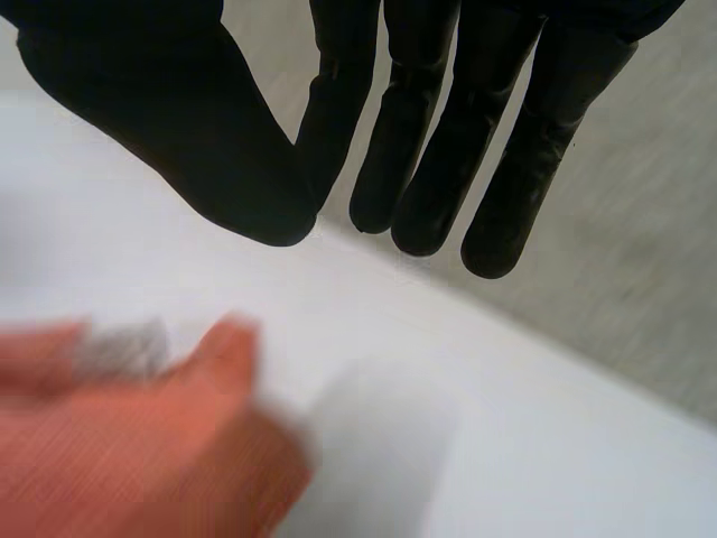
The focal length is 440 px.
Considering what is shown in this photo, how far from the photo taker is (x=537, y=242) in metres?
0.590

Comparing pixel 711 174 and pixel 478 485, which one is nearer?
pixel 478 485

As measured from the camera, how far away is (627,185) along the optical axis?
1.753 ft

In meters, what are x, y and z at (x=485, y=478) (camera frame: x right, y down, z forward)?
(0.109, 0.177, 0.365)

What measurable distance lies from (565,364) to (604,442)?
129 millimetres

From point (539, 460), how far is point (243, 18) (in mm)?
728

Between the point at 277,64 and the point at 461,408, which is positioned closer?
the point at 461,408

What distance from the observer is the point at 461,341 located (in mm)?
525

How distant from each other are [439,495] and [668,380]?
405mm

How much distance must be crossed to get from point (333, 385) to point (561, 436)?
23.9cm

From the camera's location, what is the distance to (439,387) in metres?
0.439

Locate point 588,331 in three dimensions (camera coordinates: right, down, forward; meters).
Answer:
(0.313, 0.088, 0.586)

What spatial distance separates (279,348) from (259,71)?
500mm

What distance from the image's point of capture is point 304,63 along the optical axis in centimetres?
67.0

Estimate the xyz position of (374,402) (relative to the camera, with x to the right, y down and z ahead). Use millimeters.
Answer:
(18, 121, 387)

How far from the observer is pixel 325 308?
0.468 meters

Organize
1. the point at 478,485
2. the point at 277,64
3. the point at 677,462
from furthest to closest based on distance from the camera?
the point at 277,64 > the point at 677,462 > the point at 478,485

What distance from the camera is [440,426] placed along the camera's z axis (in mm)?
394

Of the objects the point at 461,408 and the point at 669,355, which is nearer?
the point at 461,408

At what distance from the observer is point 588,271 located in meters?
0.571

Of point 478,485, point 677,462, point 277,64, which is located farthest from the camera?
point 277,64

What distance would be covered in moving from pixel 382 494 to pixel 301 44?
2.026 feet

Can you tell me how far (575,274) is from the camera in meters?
0.579
